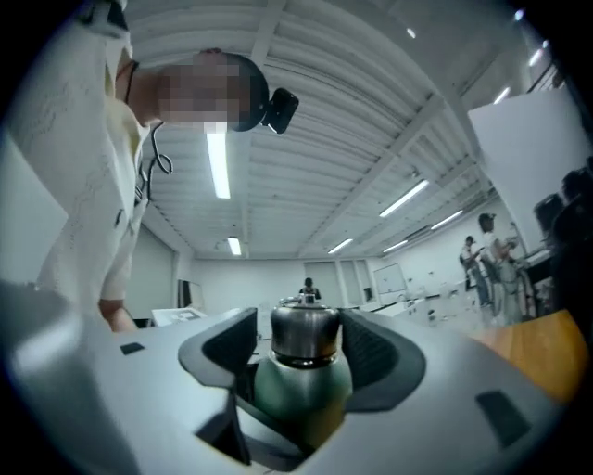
Can you see a steel lid? Return a boolean.
Answer: true
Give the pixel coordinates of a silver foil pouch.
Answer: I don't see the silver foil pouch anywhere in the frame.
Distance from camera: which is greater, point (280, 263) or point (387, 276)?
Answer: point (280, 263)
